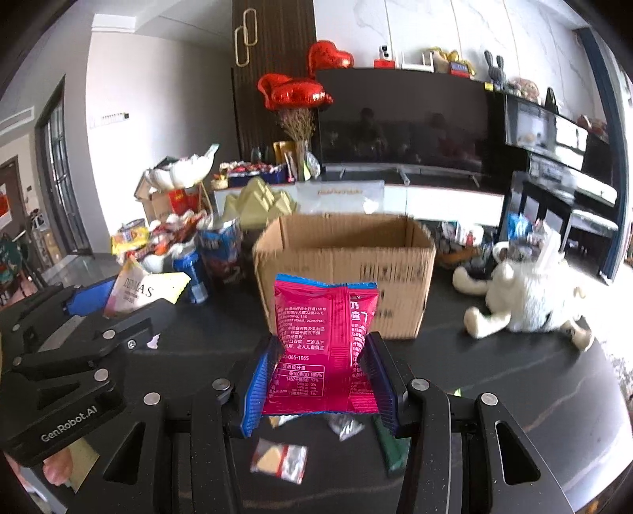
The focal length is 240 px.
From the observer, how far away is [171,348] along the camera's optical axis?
1.171ft

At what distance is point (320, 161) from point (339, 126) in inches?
11.24

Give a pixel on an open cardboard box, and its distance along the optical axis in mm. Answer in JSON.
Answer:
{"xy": [348, 269], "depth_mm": 295}

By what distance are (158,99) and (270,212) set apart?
2597 mm

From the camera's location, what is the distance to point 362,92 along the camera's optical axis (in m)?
1.243

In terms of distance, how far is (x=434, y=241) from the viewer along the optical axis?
52.9 centimetres

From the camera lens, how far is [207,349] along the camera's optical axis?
35.9cm

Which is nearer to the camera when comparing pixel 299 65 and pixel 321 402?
pixel 321 402

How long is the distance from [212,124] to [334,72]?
2.274 m

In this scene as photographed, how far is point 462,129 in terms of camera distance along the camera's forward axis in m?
1.226

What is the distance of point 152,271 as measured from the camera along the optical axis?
434mm

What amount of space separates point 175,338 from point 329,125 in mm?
1550

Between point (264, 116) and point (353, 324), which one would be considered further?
point (264, 116)

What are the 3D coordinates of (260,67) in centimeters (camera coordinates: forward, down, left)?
(129.1, -151.7, 44.4)

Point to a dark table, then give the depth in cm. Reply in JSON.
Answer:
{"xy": [495, 376], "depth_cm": 26.6}

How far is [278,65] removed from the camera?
1271 millimetres

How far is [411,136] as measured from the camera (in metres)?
1.355

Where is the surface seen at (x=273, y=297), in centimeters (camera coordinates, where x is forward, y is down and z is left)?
(33.0, 3.5, 6.5)

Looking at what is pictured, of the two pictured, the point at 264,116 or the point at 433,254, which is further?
the point at 264,116

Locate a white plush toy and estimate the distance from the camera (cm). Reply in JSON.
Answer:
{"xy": [522, 293], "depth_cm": 29.7}
